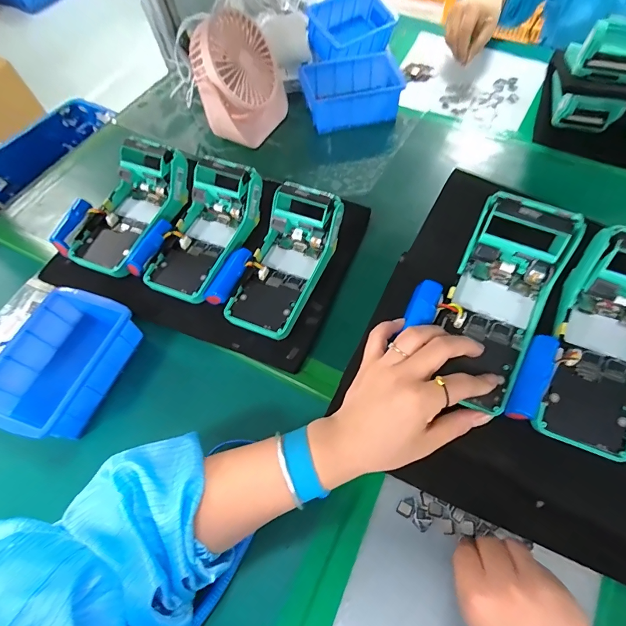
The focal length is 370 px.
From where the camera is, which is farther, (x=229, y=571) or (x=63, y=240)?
(x=63, y=240)

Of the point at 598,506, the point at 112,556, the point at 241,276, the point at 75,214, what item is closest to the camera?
the point at 112,556

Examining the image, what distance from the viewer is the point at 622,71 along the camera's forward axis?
0.474 m

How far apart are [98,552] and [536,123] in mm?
755

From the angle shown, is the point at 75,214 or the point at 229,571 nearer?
the point at 229,571

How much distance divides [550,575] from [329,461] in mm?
174

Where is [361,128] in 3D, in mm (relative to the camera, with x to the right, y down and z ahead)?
(80, -288, 604)

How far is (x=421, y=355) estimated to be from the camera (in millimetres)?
280

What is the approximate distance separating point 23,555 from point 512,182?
0.697 metres

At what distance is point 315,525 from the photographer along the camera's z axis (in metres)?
0.329

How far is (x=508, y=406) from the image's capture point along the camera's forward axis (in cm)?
27.8

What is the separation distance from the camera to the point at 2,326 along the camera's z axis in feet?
1.473

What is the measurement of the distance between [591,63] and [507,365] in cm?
45.8

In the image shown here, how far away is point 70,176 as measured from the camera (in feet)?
1.798

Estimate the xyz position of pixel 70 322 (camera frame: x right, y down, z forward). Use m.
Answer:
(-0.268, 0.013, 0.439)

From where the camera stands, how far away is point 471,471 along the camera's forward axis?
309 mm

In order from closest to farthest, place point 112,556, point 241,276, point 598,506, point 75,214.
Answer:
point 112,556
point 598,506
point 241,276
point 75,214

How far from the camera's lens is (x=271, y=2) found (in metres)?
0.657

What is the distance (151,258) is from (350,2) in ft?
1.943

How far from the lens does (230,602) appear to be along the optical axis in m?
0.306

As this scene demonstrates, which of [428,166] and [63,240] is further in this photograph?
[428,166]

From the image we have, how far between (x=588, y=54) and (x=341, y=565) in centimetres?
66.1

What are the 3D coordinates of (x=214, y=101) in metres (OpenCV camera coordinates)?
(-0.124, -0.272, 0.516)
